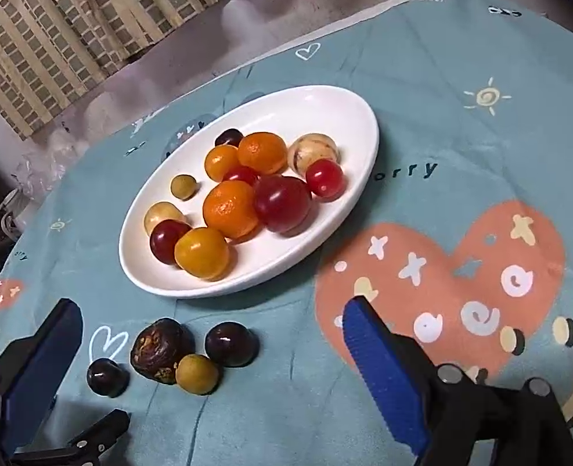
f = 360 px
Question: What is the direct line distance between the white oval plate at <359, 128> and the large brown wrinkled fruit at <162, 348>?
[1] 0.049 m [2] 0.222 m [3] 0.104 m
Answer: 2

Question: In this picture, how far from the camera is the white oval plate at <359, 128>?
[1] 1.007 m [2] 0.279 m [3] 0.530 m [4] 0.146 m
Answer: 2

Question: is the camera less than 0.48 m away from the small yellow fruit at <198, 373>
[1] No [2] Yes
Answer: 2

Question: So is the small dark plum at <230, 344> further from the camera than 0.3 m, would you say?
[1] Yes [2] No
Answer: 2

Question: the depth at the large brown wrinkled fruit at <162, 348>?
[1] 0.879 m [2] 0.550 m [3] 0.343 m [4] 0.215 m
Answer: 4

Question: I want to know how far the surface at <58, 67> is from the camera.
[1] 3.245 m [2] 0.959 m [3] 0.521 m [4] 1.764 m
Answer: 2

